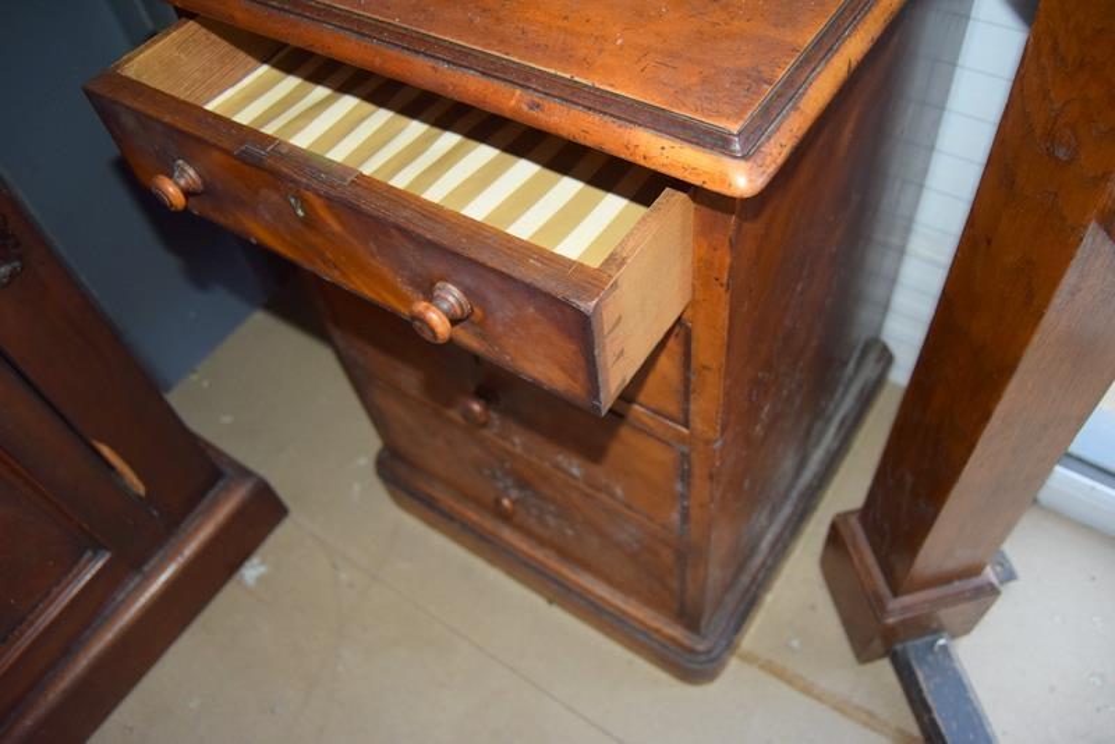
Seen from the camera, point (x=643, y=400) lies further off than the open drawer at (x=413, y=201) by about 176 millimeters.
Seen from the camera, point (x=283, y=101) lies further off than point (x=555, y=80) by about 176 millimeters.
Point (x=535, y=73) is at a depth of 760 millimeters.
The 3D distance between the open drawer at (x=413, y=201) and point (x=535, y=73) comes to 97 millimeters.
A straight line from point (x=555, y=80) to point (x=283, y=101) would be 255 millimeters long.
